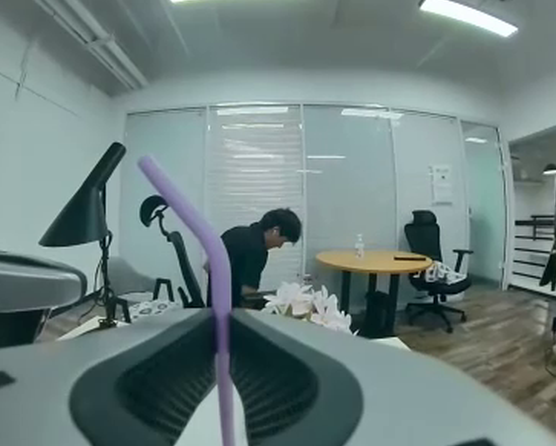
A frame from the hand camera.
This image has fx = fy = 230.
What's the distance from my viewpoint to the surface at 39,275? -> approximately 111 millimeters
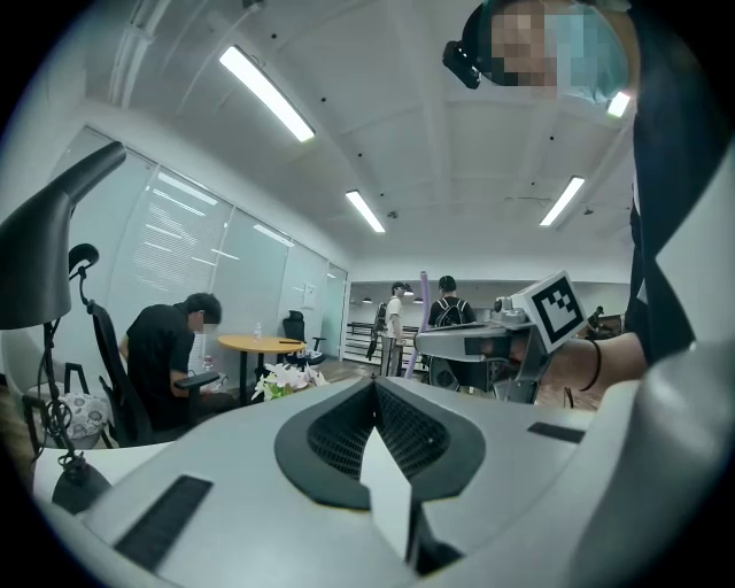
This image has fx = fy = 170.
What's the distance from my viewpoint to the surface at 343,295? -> approximately 4406 millimeters
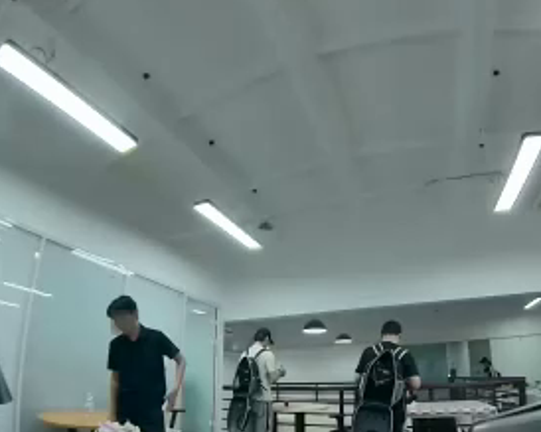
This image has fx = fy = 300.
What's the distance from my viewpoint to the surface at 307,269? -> approximately 4815 millimeters
